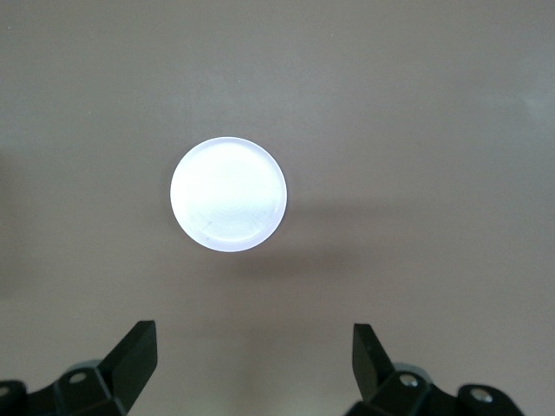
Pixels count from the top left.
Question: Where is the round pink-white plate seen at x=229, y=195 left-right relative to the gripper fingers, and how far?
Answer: left 0.068 metres

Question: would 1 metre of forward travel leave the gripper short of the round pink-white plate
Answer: no

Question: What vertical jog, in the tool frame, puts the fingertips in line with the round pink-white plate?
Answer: up 0.037 metres

